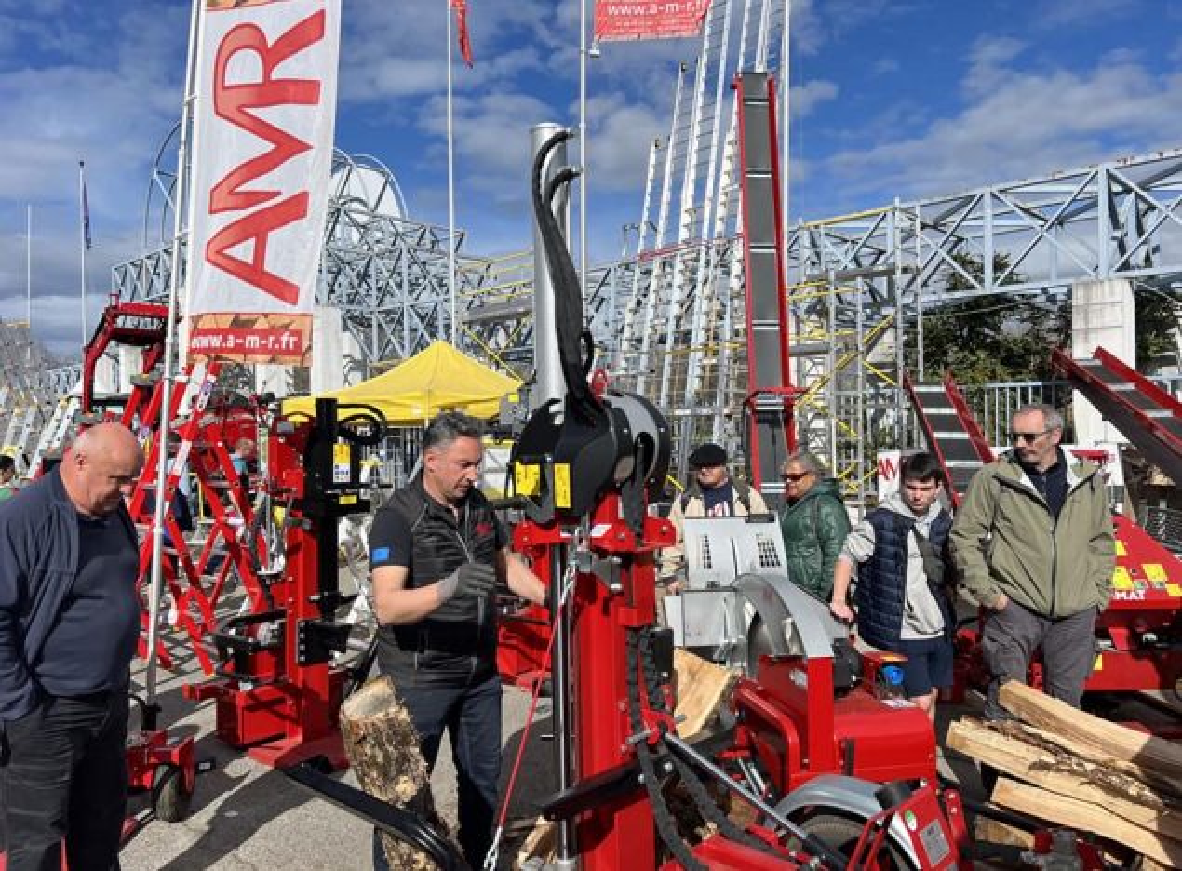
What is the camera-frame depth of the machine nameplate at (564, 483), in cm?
242.0
